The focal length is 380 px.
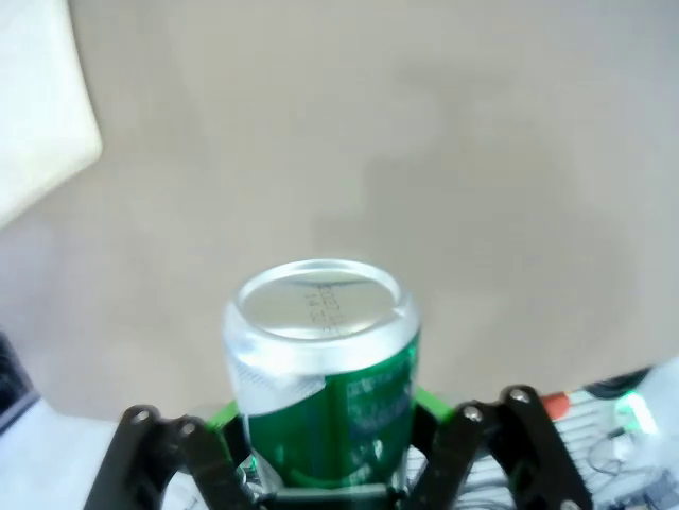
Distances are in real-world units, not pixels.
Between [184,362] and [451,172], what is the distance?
32.8cm

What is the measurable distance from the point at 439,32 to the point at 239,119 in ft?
0.555

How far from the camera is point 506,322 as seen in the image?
0.306 metres

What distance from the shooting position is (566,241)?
273 mm

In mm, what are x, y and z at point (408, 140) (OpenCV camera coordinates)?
(54, -90, 270)

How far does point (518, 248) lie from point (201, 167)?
0.271 meters

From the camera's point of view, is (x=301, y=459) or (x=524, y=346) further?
(x=524, y=346)

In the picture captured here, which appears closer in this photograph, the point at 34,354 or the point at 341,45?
the point at 341,45

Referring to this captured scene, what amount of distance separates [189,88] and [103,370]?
36.7cm

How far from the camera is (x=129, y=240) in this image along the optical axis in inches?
13.46

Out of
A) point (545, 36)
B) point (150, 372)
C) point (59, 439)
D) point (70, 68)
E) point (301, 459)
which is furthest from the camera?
point (59, 439)

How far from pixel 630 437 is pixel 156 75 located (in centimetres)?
79.4

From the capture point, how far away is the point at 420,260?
0.985 feet

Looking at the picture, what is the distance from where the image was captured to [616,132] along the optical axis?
23.3cm

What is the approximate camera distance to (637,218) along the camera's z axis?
9.92 inches

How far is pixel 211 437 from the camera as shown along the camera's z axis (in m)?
0.095

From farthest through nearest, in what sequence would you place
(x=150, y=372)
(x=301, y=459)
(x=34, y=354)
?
(x=34, y=354) > (x=150, y=372) > (x=301, y=459)

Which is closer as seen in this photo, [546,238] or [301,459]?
[301,459]

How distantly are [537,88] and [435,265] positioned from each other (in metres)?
0.162

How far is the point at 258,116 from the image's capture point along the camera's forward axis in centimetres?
28.1

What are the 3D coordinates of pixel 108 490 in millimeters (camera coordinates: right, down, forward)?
(-58, 58, 73)

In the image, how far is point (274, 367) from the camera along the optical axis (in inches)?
3.59

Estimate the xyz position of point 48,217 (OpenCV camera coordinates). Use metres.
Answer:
(-0.335, -0.052, 0.352)
